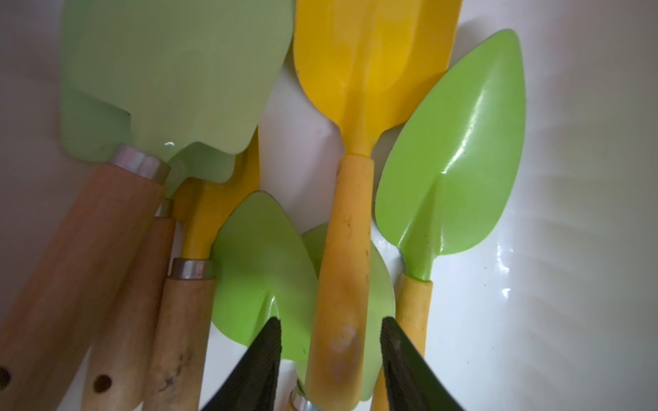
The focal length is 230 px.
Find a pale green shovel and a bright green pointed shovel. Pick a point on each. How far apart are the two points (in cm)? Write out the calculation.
Pale green shovel: pixel (171, 78), depth ≈ 8.6 cm
Bright green pointed shovel: pixel (455, 160), depth ≈ 10.7 cm
Offset across the image ≈ 12.1 cm
Depth offset = 10.7 - 8.6 = 2.1 cm
Straight-line distance = √(offset across the image² + depth offset²) = √(12.1² + 2.1²) = 12.3 cm
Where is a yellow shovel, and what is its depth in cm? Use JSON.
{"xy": [350, 213], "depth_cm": 9.8}
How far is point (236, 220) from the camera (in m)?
0.108
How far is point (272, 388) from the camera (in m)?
0.085
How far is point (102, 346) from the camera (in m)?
0.092
